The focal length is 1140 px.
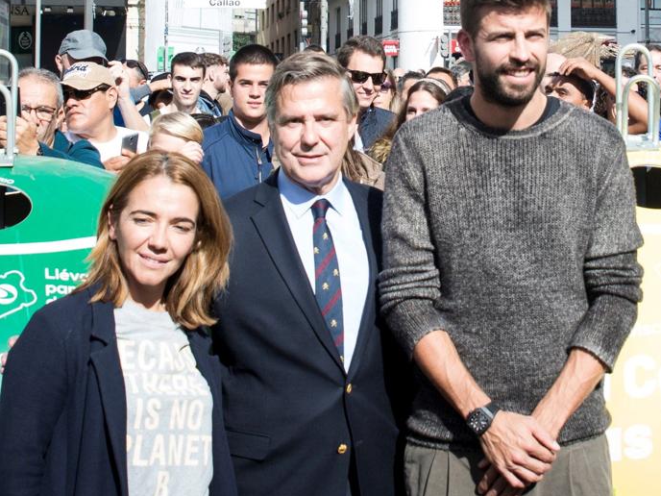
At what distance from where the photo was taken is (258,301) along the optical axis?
335 cm

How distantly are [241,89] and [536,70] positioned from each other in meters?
2.91

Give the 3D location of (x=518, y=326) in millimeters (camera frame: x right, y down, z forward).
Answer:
(520, 217, 3137)

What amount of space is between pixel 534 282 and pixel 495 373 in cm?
28

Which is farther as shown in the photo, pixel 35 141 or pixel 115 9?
pixel 115 9

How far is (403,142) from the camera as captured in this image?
11.0 ft

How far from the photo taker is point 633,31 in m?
45.8

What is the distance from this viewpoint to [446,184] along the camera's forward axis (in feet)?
10.6

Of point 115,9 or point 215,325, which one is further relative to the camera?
point 115,9

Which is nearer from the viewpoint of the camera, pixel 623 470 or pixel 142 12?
pixel 623 470

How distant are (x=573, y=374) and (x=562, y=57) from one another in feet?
9.16

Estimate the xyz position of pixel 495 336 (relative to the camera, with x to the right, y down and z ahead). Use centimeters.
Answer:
(46, 25, 316)

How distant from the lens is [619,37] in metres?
46.5

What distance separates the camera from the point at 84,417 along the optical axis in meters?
3.03

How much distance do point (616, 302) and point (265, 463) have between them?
1.11 m

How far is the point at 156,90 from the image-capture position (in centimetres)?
1032

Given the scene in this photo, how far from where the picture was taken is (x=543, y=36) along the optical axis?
3225mm

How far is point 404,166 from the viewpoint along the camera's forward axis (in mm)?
3295

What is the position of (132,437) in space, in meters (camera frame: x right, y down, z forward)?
(-0.52, 0.50, 3.08)

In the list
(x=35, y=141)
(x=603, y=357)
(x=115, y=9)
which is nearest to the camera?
(x=603, y=357)

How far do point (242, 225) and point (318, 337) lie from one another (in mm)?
439

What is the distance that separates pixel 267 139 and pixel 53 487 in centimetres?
298

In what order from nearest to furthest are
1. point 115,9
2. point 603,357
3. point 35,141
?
point 603,357
point 35,141
point 115,9
